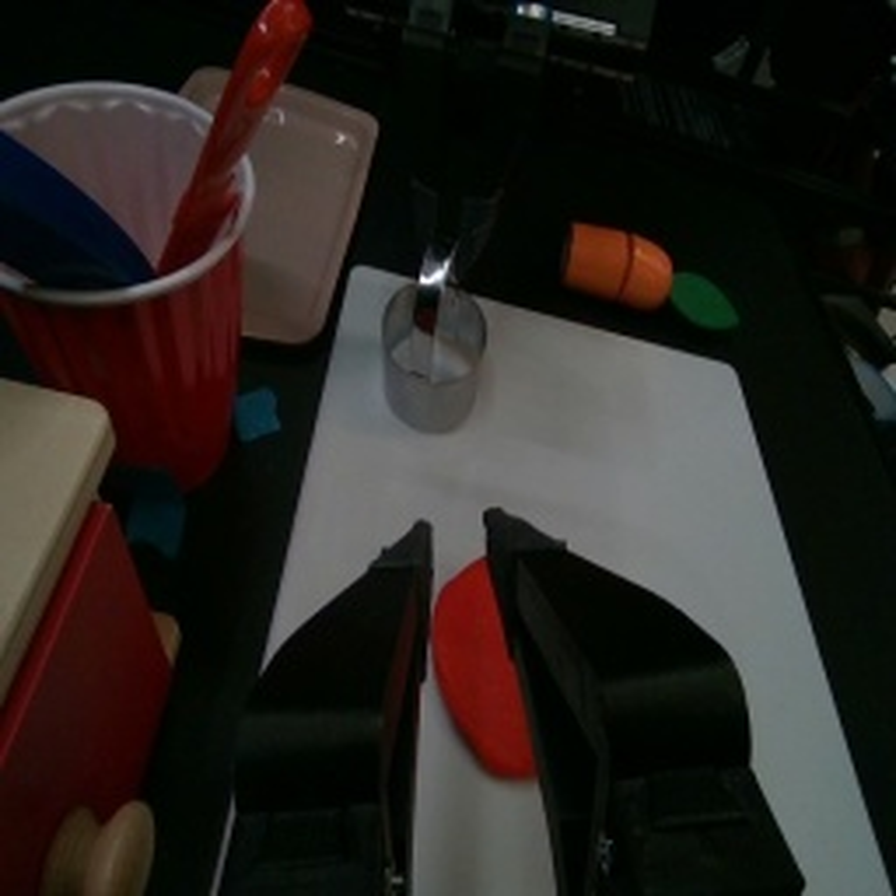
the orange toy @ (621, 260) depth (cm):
36.3
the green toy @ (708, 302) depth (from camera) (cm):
39.1
